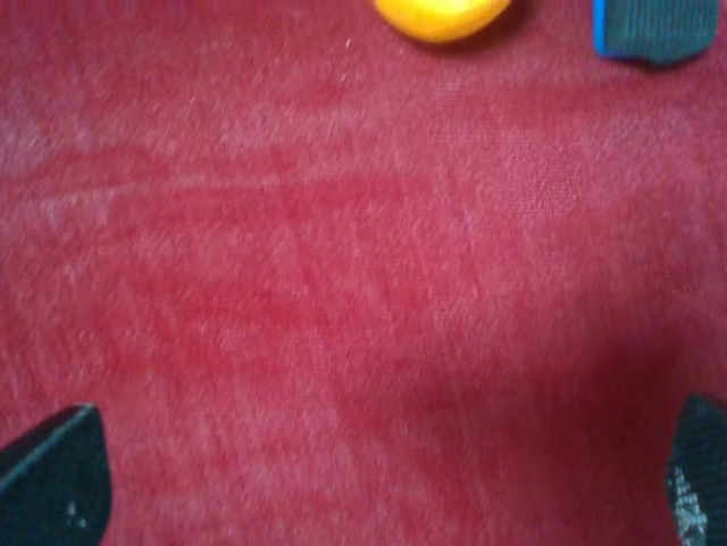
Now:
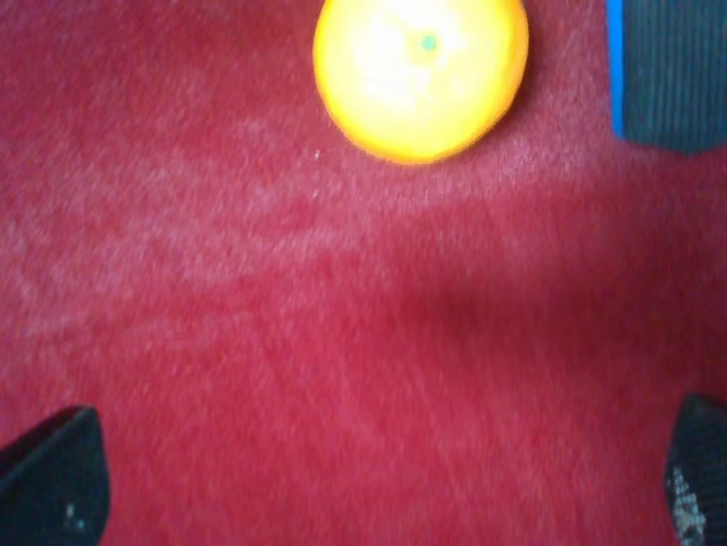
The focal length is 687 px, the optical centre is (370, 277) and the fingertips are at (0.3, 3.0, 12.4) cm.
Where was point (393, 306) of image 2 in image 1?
[403, 183]
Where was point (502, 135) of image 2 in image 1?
[503, 44]
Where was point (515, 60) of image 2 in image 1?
out of view
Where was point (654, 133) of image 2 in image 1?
[629, 40]
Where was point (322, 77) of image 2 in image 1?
out of view
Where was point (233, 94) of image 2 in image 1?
out of view
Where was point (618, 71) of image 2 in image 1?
out of view
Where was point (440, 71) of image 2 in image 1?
out of view
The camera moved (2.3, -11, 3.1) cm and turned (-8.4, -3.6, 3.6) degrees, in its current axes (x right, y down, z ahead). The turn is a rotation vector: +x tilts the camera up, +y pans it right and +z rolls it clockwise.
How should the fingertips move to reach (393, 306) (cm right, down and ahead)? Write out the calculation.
Match in image 1: (403, 183)
Lens distortion: small
Without the rotation = (403, 183) rotated by (8.4, 3.6, -3.6) degrees = (439, 73)
Shift in y = 73 − 306 = -233 px
Pixels from centre = 73 − 277 = -204 px
Depth = (focal length × move down − pixels from centre × move ahead) / shift = (687 × (-11) − (-204) × 3.1) / (-233) = (-7557 − (-632.4)) / (-233) = -6924.6 / (-233) = 29.7 cm
Right of the camera = (x − centre x) × depth / focal length = (393 − 370) × 29.7 / 687 = 1.0 cm
Down from the camera = (y − centre y) × depth / focal length = (306 − 277) × 29.7 / 687 = 1.3 cm
Offset = (right, down, depth) − fingertips = (1.0, 1.3, 29.7) − (0.3, 3.0, 12.4) = (0.7, -1.7, 17.3) cm
Would the fingertips close on that exact spot? no
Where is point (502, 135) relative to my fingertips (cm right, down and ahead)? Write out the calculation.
Match in image 1: (503, 44)
Lens distortion: small
Without the rotation = (503, 44) rotated by (8.4, 3.6, -3.6) degrees = (539, -90)
Shift in y = -90 − 135 = -225 px
Pixels from centre = -90 − 277 = -367 px
Depth = (focal length × move down − pixels from centre × move ahead) / shift = (687 × (-11) − (-367) × 3.1) / (-225) = (-7557 − (-1137.7)) / (-225) = -6419.3 / (-225) = 28.5 cm
Right of the camera = (x − centre x) × depth / focal length = (502 − 370) × 28.5 / 687 = 5.5 cm
Down from the camera = (y − centre y) × depth / focal length = (135 − 277) × 28.5 / 687 = -5.9 cm
Offset = (right, down, depth) − fingertips = (5.5, -5.9, 28.5) − (0.3, 3.0, 12.4) = (5.2, -8.9, 16.1) cm
Would the fingertips close on that exact spot? no
